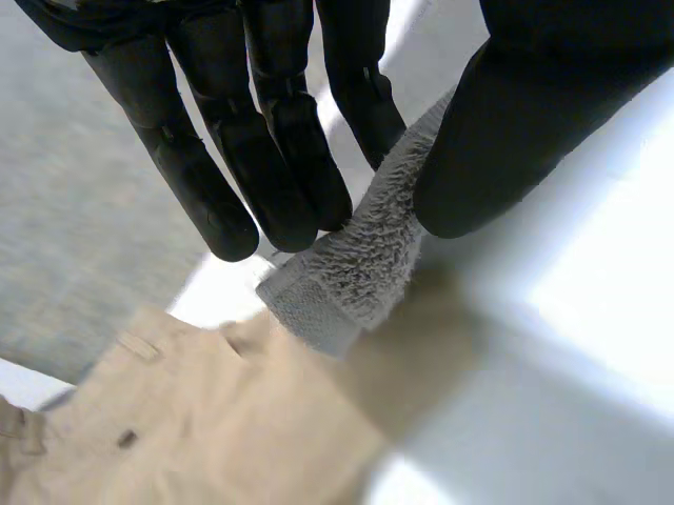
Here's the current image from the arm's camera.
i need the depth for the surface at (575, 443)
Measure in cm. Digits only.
16.1
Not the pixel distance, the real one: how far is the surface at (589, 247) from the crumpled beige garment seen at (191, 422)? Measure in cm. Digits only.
26.5
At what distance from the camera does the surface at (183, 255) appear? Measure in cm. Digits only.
61.3
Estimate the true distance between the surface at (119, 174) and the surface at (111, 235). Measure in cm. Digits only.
8.4
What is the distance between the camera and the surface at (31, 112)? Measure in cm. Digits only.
49.2
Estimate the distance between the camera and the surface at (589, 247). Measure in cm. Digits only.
20.1
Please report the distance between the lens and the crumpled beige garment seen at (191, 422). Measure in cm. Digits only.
28.1
